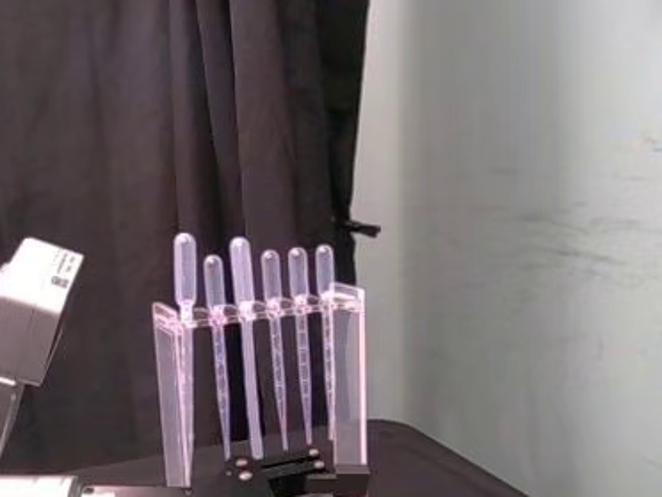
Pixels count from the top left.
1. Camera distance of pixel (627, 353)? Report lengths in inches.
32.5 inches
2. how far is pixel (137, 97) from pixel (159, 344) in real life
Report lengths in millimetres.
654 millimetres
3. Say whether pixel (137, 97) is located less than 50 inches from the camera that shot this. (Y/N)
Y
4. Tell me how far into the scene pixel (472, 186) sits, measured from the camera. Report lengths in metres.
1.073 metres
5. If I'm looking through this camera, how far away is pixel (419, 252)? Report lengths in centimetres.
122.4 centimetres
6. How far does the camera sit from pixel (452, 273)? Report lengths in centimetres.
113.2 centimetres
